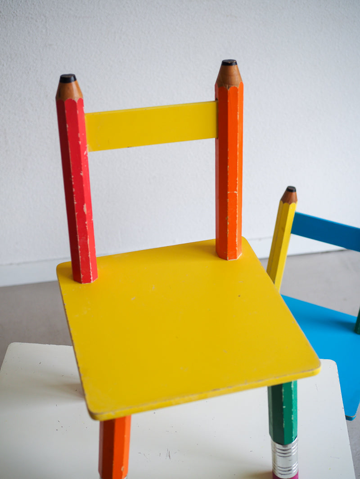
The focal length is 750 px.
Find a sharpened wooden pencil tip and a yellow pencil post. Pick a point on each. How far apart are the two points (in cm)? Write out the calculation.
Sharpened wooden pencil tip: pixel (228, 74), depth ≈ 115.8 cm
Yellow pencil post: pixel (281, 236), depth ≈ 153.0 cm
Difference in the image plane ≈ 28.2 cm
Depth difference = 153.0 − 115.8 = 37.2 cm
Straight-line distance = √(difference in the image plane² + depth difference²) = √(28.2² + 37.2²) = 46.7 cm
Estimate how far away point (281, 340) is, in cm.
111.5
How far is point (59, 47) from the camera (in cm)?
187.1
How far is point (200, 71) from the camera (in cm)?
197.3
